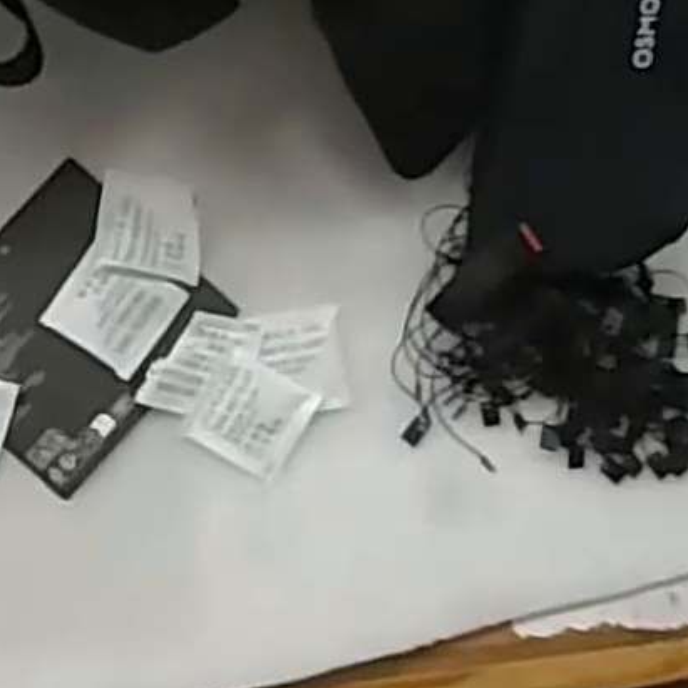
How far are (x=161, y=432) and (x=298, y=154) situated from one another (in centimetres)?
12.0

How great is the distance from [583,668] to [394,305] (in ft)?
0.545

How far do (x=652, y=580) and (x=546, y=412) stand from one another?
0.077 meters

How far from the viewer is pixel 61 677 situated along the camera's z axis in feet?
1.487

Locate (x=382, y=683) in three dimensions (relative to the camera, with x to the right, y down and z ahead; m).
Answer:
(0.016, 0.134, 0.452)

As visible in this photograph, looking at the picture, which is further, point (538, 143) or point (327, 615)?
point (327, 615)

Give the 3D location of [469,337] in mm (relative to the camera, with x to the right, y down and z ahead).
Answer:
(48, -3, 427)

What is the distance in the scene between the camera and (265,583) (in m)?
0.441

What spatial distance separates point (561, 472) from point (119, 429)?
0.172m

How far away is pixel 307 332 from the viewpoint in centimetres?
43.4

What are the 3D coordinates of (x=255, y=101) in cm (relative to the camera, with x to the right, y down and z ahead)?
(-3.5, -9.6, 43.8)

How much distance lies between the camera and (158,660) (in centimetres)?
44.9

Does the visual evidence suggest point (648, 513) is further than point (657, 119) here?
Yes

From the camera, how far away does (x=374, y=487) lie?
43.9 cm

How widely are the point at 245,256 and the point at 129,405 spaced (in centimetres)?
7.2

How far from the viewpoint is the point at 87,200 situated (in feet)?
1.438

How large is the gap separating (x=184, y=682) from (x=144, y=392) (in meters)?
0.113

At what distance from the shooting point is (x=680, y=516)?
433mm

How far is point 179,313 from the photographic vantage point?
1.435ft

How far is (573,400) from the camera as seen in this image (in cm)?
43.0

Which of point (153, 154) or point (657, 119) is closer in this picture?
point (657, 119)
